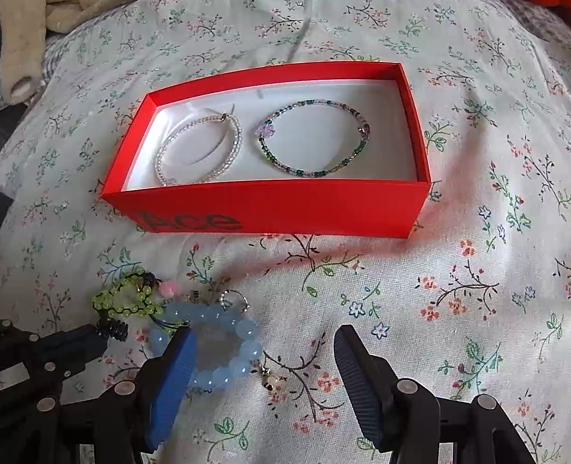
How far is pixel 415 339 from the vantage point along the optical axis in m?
0.140

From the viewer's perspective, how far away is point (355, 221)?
0.488ft

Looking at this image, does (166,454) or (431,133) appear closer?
(166,454)

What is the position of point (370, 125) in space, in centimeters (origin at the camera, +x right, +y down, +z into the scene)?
(4.8, -6.0, 14.8)

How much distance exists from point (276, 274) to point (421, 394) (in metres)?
0.104

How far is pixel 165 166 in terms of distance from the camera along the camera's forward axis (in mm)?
174

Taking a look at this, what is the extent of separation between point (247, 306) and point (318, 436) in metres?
0.084

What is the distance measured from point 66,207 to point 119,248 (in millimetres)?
90

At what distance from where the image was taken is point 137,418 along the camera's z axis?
2.32 inches

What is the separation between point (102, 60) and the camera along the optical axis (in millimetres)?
369

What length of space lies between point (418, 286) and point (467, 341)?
0.046m

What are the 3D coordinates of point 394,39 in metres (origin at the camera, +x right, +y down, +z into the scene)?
(0.128, -0.224, 0.261)

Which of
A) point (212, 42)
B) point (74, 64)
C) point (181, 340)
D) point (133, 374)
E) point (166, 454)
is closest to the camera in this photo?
point (181, 340)

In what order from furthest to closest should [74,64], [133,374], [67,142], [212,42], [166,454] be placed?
[74,64]
[212,42]
[67,142]
[133,374]
[166,454]

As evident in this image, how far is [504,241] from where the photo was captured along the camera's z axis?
148mm

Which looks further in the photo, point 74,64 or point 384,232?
point 74,64

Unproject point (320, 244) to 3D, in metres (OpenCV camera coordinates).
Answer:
(0.020, 0.007, 0.169)

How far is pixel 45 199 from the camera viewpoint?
226 mm

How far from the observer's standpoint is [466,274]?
0.487ft

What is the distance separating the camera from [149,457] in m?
0.127

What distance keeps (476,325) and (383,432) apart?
0.114m

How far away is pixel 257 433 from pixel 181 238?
5.23 inches

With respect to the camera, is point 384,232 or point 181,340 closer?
point 181,340
